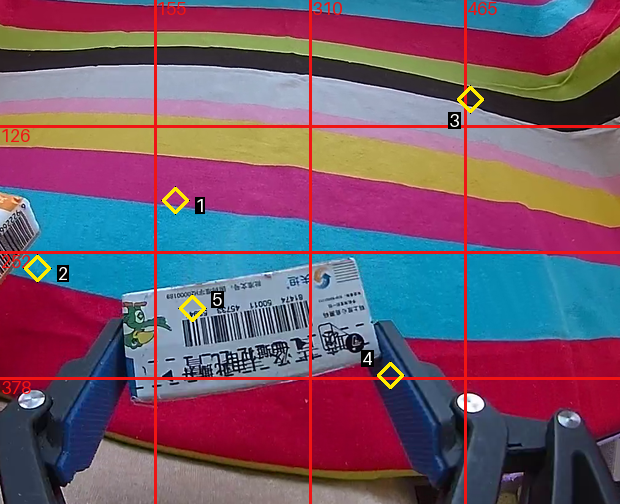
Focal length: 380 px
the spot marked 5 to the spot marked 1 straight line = 126 millimetres
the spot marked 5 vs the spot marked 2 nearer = the spot marked 5
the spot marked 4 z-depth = 96 millimetres
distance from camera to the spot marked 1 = 208 millimetres
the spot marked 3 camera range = 329 millimetres
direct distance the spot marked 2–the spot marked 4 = 185 millimetres
